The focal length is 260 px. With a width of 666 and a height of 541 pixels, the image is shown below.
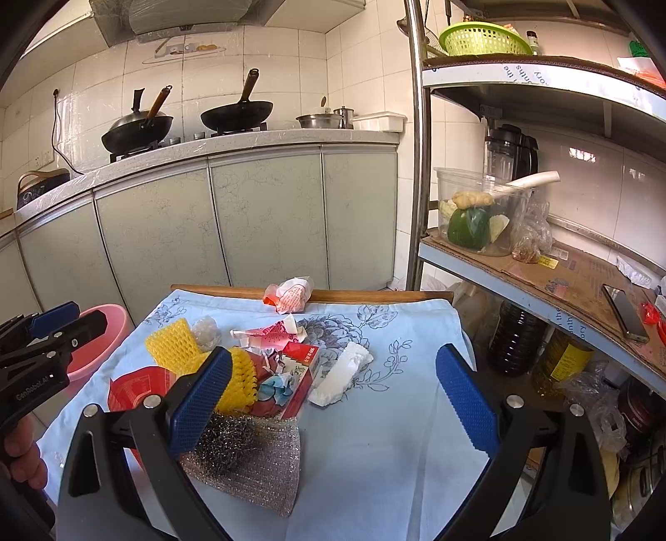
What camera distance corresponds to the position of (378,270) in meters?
1.236

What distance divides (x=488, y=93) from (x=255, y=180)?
71.7 cm

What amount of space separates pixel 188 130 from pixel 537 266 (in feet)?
4.817

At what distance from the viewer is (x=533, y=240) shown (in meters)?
0.423

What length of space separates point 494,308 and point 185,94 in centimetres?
161.2

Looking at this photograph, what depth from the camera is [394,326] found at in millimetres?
333

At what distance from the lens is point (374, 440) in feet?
0.652

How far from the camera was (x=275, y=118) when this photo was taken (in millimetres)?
1202

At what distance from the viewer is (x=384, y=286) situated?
51.64 inches

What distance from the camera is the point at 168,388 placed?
168 millimetres

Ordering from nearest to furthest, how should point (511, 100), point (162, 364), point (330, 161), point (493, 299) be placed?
1. point (162, 364)
2. point (511, 100)
3. point (493, 299)
4. point (330, 161)

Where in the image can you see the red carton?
(297, 380)

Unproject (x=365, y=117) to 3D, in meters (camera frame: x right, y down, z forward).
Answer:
(0.139, -0.689, 0.964)

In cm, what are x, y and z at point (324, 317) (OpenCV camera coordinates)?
(-1.2, 6.0, 35.9)

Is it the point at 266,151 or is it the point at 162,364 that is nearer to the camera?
the point at 162,364

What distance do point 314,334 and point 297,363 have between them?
0.253ft

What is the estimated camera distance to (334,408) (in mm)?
237

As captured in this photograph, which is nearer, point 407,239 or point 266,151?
point 266,151
